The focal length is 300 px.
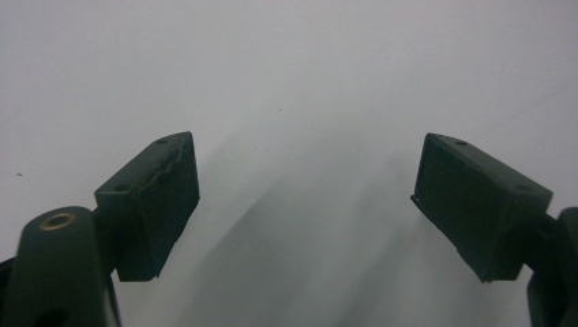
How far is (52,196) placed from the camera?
12.9 centimetres

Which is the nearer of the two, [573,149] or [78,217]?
[78,217]

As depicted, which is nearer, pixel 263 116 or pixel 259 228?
pixel 259 228

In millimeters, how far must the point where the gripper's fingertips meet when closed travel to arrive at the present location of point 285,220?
28

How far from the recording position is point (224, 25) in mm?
175

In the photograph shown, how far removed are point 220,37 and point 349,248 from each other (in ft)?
0.445

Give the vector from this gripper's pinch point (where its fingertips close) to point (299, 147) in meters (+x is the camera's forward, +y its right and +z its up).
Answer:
(0.023, 0.000, 0.002)

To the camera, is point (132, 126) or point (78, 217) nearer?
point (78, 217)

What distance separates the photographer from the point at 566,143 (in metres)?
0.120

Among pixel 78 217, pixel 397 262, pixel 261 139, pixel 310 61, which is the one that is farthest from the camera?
pixel 310 61

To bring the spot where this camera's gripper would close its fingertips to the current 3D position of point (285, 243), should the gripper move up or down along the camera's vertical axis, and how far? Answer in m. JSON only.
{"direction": "down", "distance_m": 0.035}

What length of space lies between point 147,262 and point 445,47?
0.163 meters

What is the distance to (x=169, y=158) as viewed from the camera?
0.084 meters

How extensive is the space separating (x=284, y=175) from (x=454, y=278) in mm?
72

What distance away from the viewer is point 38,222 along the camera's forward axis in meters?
0.065

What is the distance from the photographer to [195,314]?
0.336 feet

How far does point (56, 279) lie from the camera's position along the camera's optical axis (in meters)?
0.052

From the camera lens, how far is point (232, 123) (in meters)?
0.140

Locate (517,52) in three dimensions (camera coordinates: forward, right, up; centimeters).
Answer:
(14.5, 11.3, 5.5)

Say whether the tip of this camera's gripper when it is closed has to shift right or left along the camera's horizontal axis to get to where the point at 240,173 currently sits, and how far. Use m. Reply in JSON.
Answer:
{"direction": "left", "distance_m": 0.025}

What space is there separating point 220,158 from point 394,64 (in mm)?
98

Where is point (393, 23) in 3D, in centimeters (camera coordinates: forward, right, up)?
(16.2, 5.7, 7.7)

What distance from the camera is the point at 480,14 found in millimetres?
160

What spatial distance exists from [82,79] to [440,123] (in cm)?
18.7

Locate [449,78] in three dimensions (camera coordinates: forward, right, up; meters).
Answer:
(0.141, 0.077, 0.041)

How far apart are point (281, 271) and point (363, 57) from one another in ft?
0.368

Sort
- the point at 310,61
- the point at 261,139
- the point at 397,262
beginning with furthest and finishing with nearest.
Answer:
the point at 310,61 > the point at 261,139 > the point at 397,262
